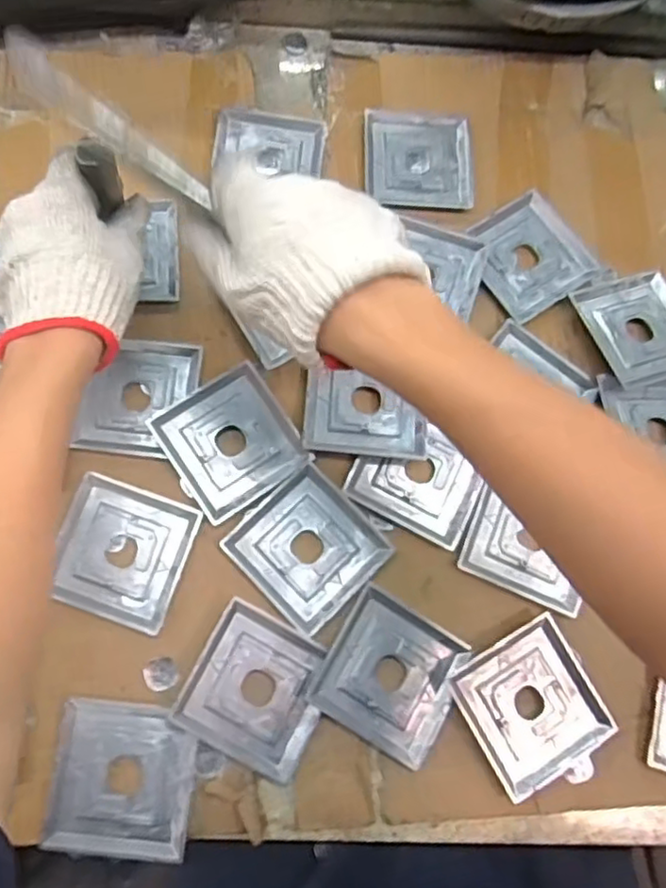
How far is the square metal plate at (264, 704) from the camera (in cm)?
43.5
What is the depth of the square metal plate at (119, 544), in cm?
46.0
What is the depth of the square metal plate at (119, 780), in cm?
42.5
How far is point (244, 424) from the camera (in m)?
0.469
